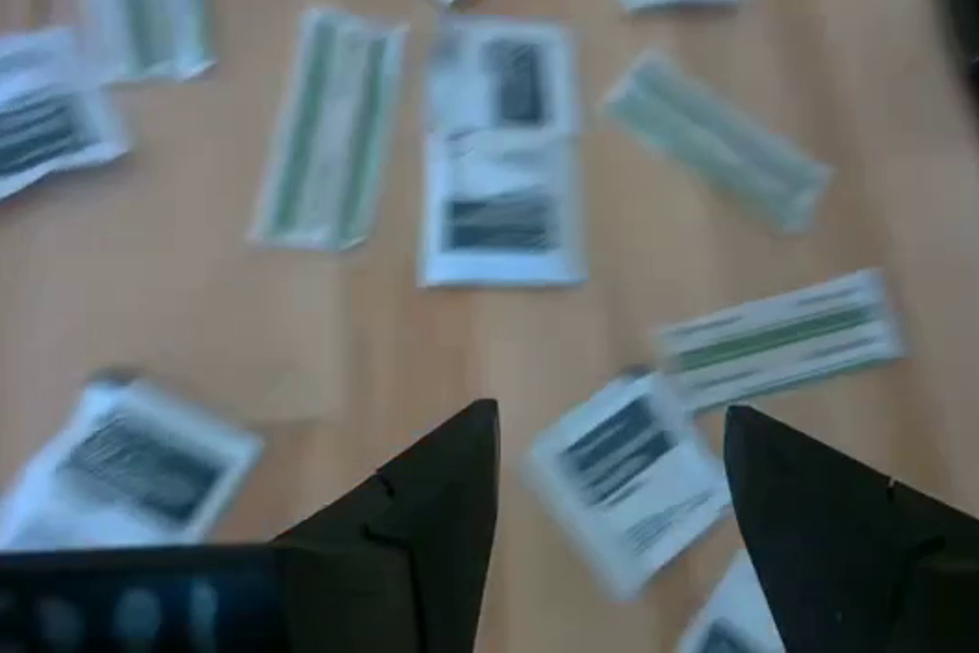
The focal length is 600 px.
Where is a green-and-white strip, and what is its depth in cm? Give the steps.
Pixel: (319, 197)
Endpoints: (282, 122), (387, 148)
Apparent size = √((387 - 282)² + (148 - 122)²) = 108 px
True size ≈ 3.5 cm
Distance = focal length · true size / apparent size = 600 · 3.5 / 108 = 19.4 cm
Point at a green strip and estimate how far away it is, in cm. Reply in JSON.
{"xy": [833, 321], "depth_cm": 22.7}
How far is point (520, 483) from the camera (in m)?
0.189
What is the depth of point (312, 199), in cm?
19.7
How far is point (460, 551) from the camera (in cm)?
7.9
